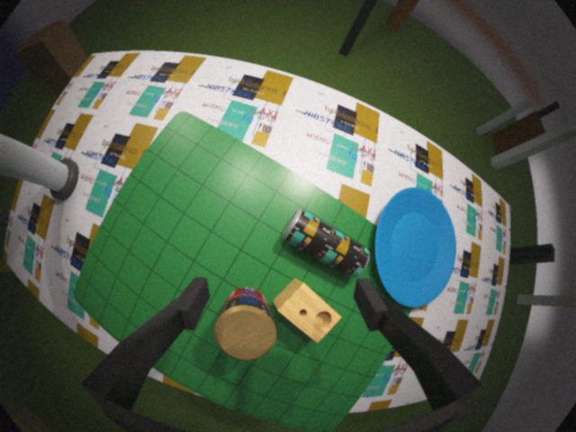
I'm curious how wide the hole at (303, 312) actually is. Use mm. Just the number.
11
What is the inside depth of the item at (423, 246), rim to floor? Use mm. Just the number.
19
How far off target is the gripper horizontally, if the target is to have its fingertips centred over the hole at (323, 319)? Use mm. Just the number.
105
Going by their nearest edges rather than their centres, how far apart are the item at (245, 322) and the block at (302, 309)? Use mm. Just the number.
10
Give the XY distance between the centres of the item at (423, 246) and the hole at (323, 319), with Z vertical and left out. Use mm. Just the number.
248
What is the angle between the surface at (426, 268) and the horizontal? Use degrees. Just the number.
0
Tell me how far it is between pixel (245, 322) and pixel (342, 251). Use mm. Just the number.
169
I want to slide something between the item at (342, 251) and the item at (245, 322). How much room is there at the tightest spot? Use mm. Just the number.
87
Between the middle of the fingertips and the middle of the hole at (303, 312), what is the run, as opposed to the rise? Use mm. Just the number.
76
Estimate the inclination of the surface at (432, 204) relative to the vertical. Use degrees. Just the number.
67
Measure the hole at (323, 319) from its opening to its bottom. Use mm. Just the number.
18
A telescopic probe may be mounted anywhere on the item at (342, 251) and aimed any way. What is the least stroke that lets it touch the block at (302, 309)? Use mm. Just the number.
41
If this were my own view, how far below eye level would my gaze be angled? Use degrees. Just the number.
76
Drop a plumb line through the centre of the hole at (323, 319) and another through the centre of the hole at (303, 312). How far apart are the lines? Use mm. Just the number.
32
